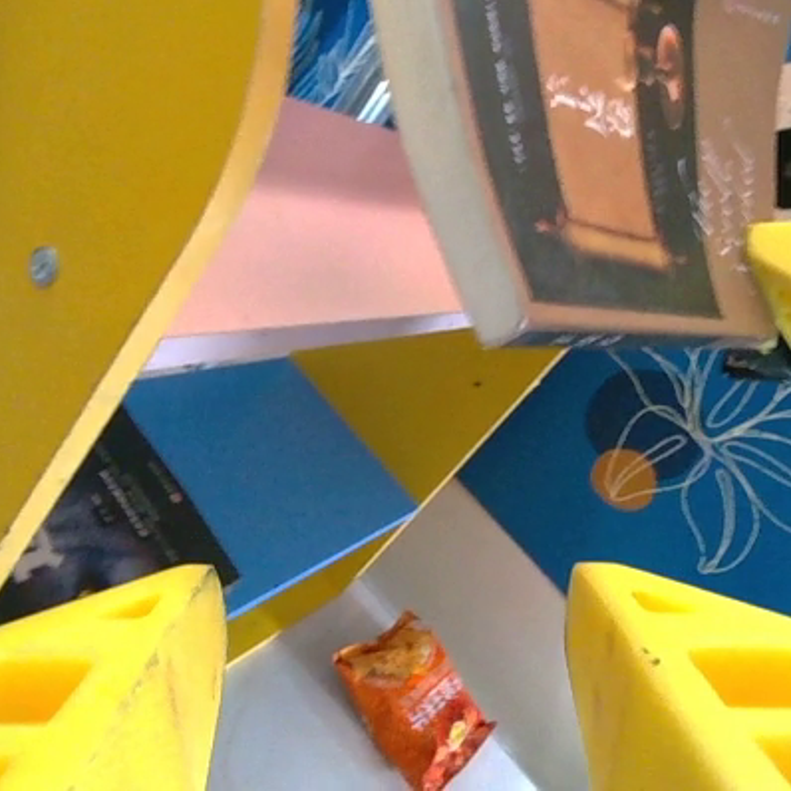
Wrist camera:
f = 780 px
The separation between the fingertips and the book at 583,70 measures 7.9 in.
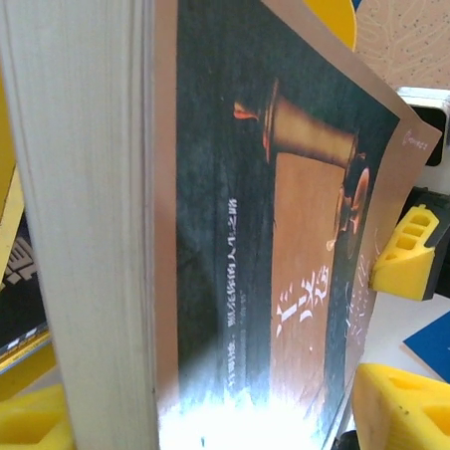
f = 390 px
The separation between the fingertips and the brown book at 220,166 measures 2.1 in.
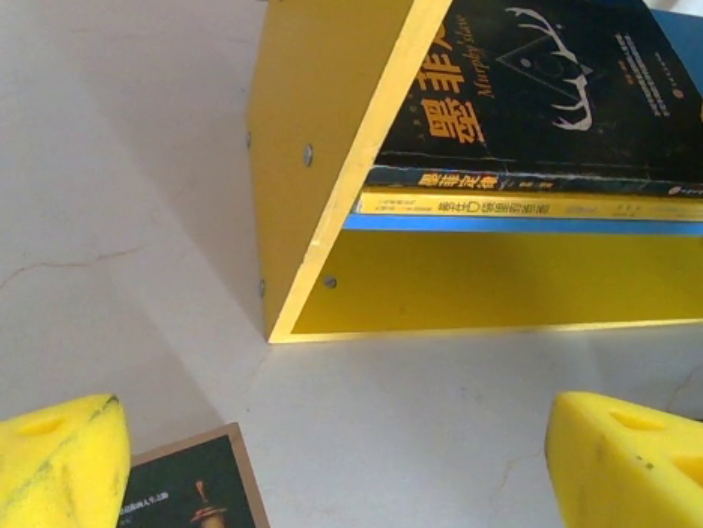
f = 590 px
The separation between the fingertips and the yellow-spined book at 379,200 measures 6.6 in.
